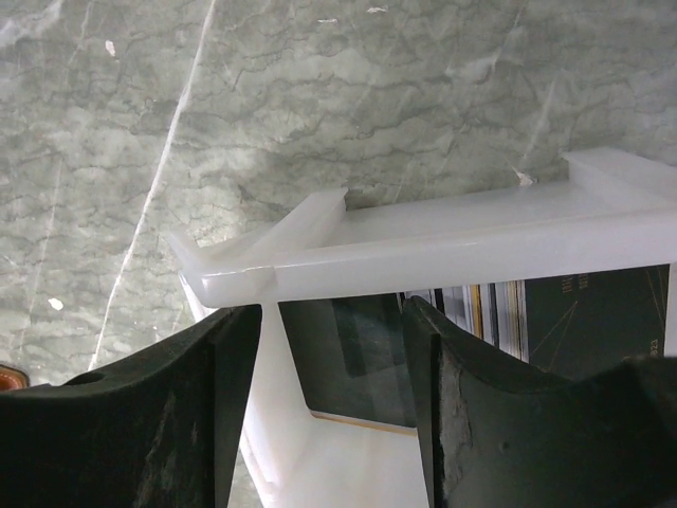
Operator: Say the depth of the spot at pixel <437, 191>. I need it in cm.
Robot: 15.7
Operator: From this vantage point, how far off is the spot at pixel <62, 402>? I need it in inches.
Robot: 1.9
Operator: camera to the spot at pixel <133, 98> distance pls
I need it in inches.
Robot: 6.5
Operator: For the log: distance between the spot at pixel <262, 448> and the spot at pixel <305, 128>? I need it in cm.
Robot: 12.6
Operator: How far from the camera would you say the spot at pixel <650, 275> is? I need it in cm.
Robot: 14.0
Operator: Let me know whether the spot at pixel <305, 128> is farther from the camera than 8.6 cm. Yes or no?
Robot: yes
